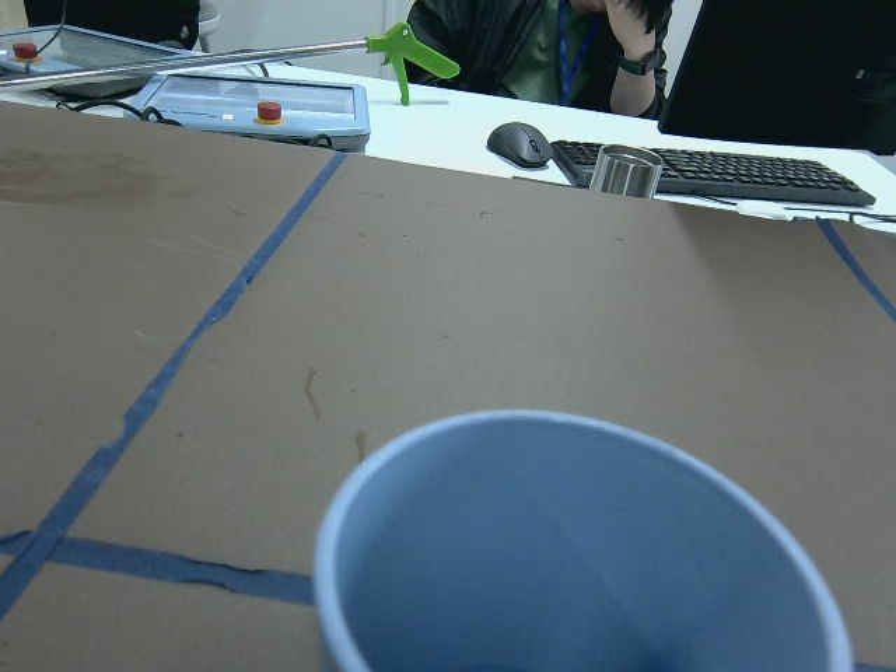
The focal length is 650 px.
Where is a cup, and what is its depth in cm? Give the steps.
Location: (626, 171)
Opposite edges: (595, 166), (659, 175)
Size in pixels = √((659 - 595)² + (175 - 166)²) = 65 px
Real size ≈ 5.5 cm
Depth = focal length · real size / size in pixels = 650 · 5.5 / 65 = 55.0 cm
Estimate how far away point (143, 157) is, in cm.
48.2
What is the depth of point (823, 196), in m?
0.874
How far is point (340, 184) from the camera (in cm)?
48.8
